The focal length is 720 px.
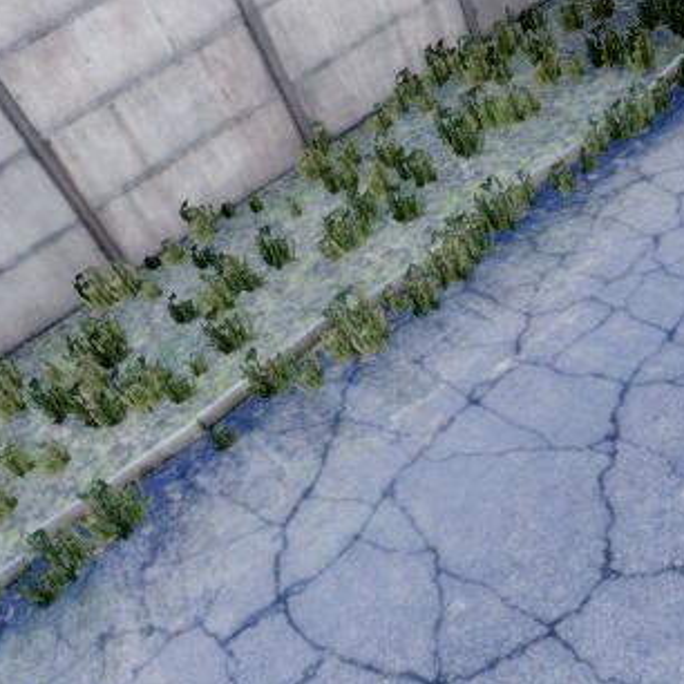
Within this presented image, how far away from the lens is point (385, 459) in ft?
15.6

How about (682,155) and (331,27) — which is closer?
(682,155)

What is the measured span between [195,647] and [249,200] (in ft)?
20.2

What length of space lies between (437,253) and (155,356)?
3.01m

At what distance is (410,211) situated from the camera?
22.9 feet

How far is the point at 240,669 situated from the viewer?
4.00 m

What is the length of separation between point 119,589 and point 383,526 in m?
1.89

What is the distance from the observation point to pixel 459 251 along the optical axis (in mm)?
5761

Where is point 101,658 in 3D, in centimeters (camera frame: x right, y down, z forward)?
(-147, 193, 446)

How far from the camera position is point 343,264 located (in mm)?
6918

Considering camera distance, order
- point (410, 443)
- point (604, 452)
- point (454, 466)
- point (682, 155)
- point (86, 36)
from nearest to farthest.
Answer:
point (604, 452) → point (454, 466) → point (410, 443) → point (682, 155) → point (86, 36)

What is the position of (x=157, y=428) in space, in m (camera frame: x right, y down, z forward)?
(-1.57, 0.71, 6.10)

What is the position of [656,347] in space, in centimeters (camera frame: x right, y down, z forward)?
(198, 2, 452)

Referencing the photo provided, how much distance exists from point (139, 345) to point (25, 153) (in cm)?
257

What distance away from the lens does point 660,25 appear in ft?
26.5

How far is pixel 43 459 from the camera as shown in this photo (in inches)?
239

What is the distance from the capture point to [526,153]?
712 centimetres

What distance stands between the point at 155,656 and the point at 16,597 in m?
1.52

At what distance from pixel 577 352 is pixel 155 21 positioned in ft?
19.9

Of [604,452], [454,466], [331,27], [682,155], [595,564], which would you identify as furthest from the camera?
[331,27]

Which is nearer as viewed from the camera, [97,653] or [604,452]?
[604,452]

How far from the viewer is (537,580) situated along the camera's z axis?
368cm

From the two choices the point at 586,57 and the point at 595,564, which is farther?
the point at 586,57
